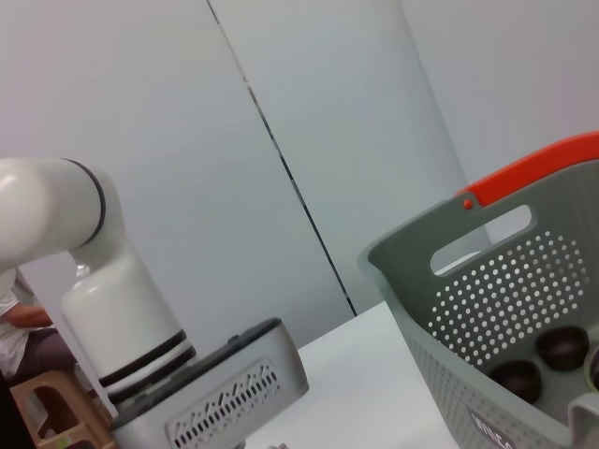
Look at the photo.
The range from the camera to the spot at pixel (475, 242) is 34.4 in.
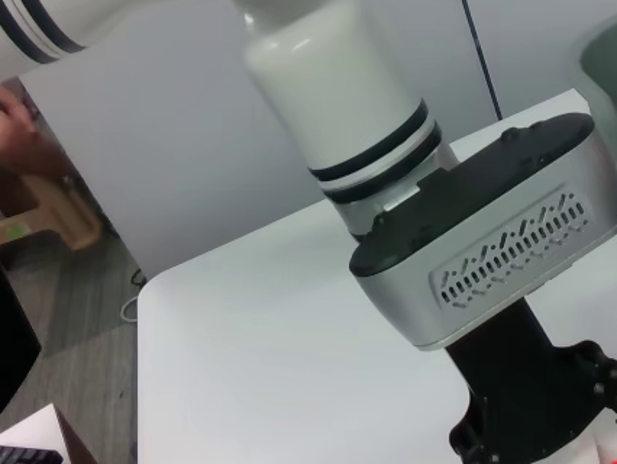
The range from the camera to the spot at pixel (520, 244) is 13.0 in.
